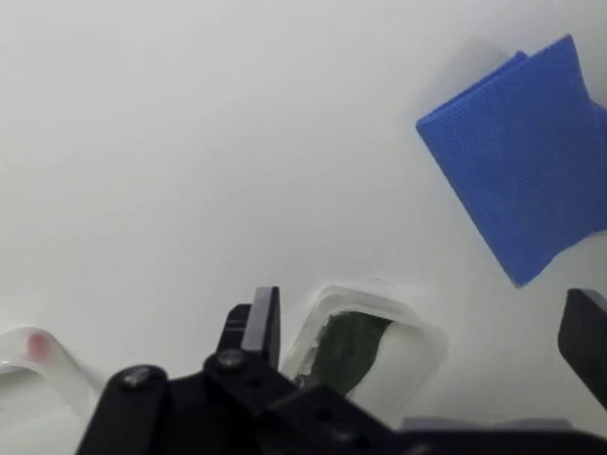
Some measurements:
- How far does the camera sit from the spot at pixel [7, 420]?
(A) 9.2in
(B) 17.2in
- B
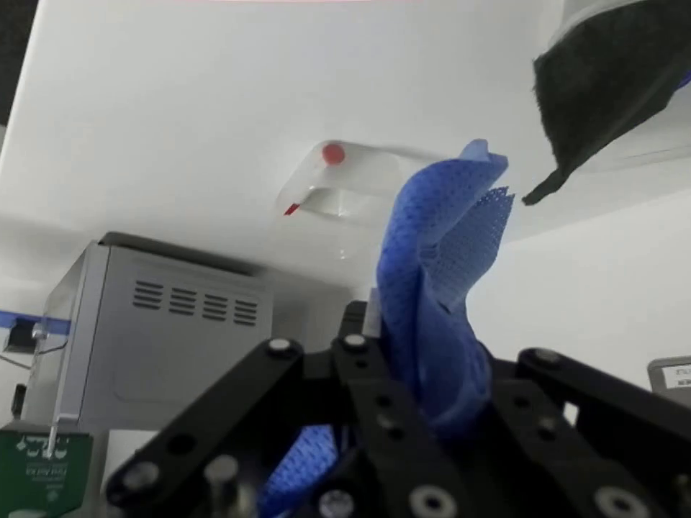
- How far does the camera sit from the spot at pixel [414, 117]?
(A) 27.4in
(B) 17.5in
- B
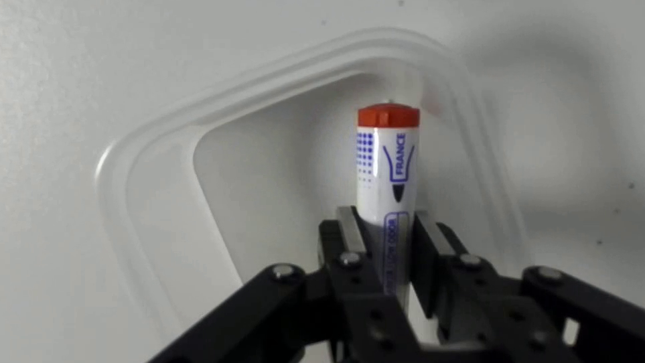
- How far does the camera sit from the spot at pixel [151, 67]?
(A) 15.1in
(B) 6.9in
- B
